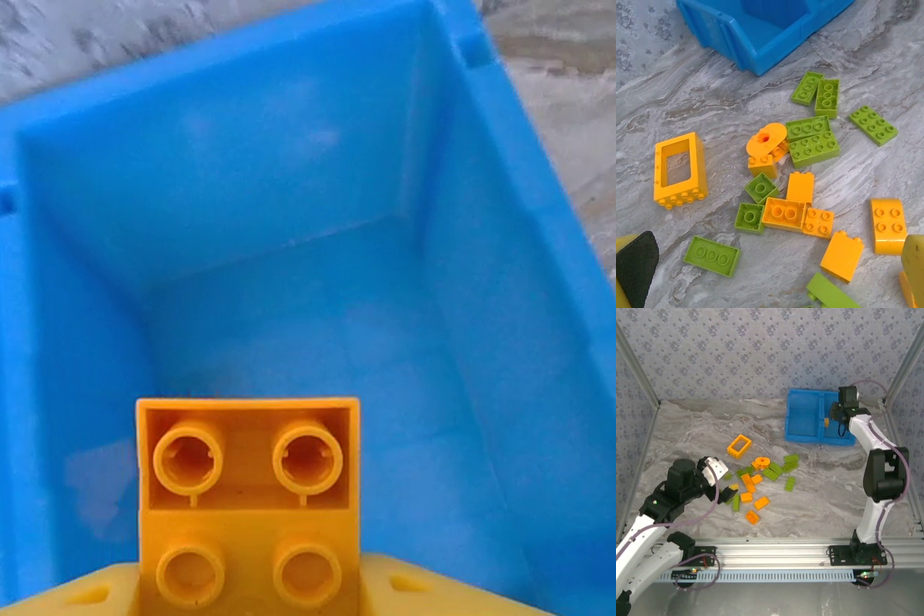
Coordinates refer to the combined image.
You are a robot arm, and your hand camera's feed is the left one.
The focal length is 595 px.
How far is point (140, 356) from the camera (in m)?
0.259
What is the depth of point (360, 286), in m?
0.262
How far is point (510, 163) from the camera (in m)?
0.153
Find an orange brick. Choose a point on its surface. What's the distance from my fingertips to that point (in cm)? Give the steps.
Where the fingertips would meet: pixel (248, 588), depth ≈ 9.3 cm
Orange brick: pixel (248, 516), depth ≈ 8.1 cm
Ahead = object depth - fingertip depth = 8.1 - 9.3 = -1.2 cm
Right of the fingertips ≈ 0.0 cm
Down from the fingertips ≈ -1.5 cm
Straight-line distance = √(ahead² + right² + down²) = √((-1.2)² + 0.0² + (-1.5)²) = 1.9 cm
